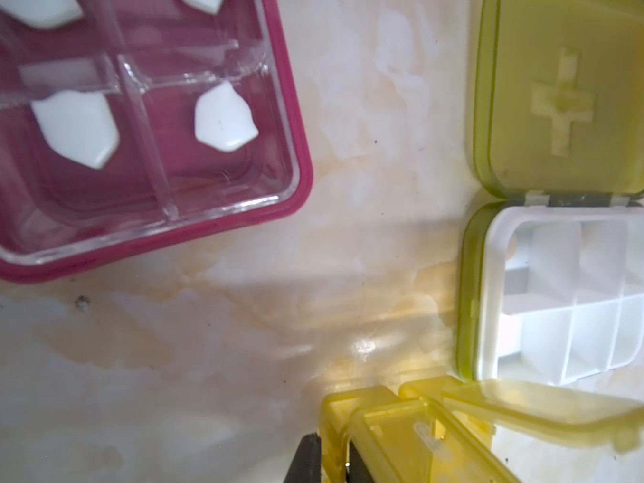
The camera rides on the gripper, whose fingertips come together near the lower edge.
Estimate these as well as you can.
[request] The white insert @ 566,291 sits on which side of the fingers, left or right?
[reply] Right!
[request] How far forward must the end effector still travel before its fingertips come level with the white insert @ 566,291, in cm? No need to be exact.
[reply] It's 4 centimetres.
